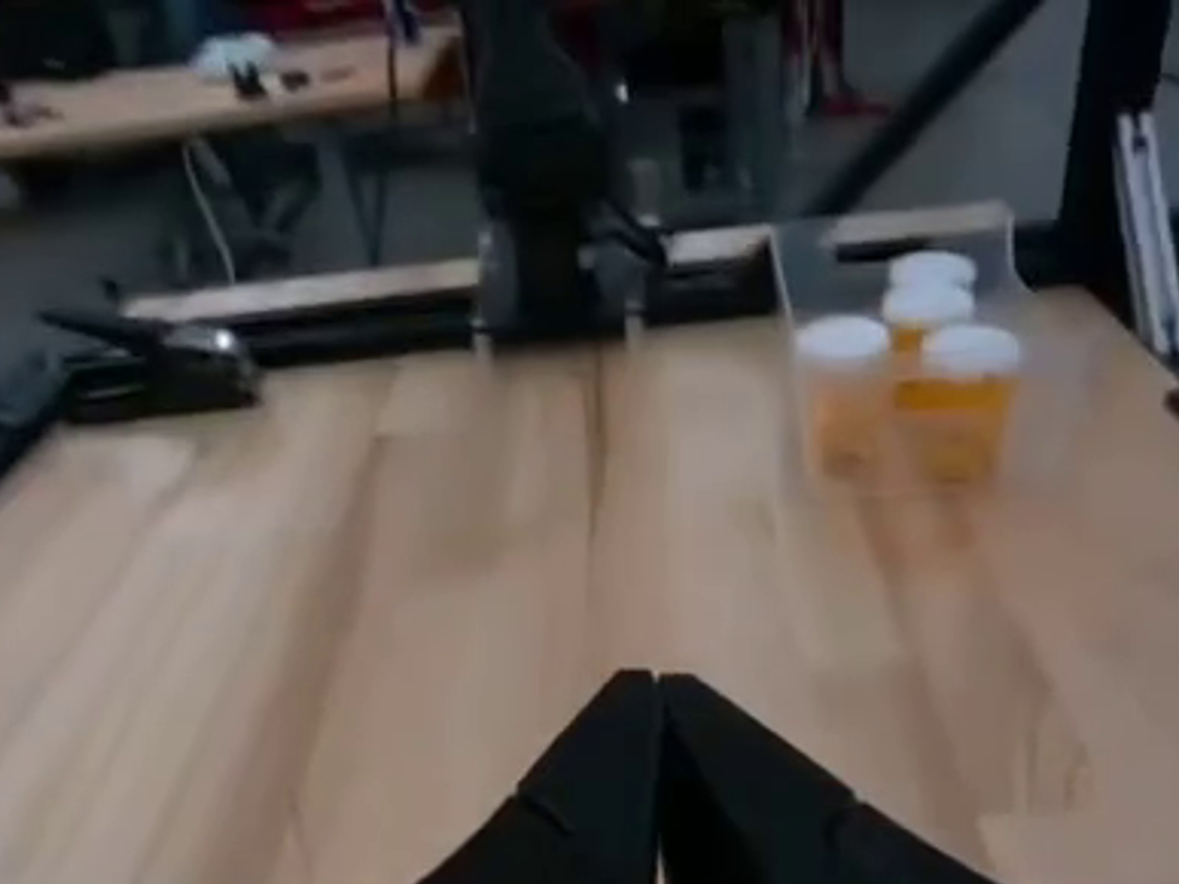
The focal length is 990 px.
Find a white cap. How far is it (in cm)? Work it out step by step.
Location: (973, 352)
Edge pixels: (924, 350), (1022, 350)
Size in the image = 1022 − 924 = 98 px
Real size ≈ 4.4 cm
Distance = focal length × real size ÷ size in the image = 990 × 4.4 ÷ 98 = 44.4 cm
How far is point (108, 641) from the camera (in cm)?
48.6
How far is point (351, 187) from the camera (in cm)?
238.4
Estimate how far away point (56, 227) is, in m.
3.900
